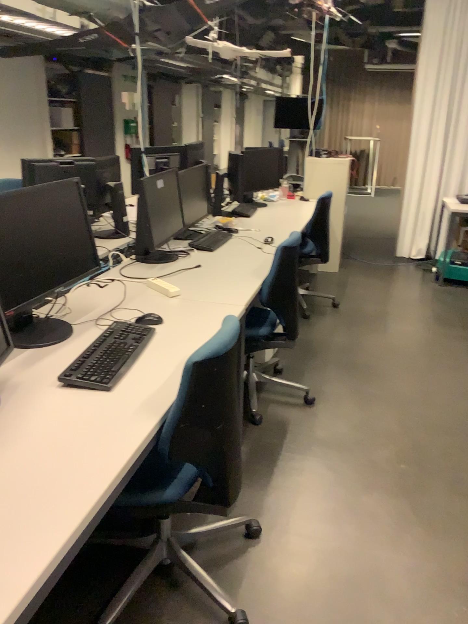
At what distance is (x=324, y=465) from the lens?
2350mm

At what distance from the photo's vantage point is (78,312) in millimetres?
2082

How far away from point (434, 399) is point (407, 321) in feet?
3.89

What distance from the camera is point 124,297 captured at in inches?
89.2

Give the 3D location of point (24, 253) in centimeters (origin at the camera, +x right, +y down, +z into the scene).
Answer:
(-68, -17, 169)

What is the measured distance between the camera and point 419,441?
254 centimetres

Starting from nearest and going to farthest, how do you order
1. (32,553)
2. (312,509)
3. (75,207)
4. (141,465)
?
1. (32,553)
2. (141,465)
3. (75,207)
4. (312,509)

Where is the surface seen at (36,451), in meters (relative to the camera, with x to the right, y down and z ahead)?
(-0.47, 0.35, 1.23)

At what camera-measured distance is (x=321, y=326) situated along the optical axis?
3.90 meters

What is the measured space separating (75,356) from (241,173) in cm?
307

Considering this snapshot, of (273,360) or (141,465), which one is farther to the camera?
(273,360)

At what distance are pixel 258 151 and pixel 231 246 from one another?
1838 millimetres

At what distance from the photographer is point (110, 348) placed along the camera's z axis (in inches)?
68.1

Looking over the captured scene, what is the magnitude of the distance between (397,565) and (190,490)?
0.83 metres

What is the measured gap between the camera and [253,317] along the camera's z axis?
103 inches

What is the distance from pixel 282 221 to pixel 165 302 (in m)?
1.81

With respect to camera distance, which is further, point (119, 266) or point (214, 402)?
point (119, 266)

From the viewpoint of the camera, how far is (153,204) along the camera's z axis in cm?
293

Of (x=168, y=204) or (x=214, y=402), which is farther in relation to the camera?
(x=168, y=204)

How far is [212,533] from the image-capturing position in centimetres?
192

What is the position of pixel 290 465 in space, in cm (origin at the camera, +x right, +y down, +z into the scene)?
(26, 73, 234)

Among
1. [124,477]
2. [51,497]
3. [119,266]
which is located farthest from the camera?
[119,266]

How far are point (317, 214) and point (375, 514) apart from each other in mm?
2673
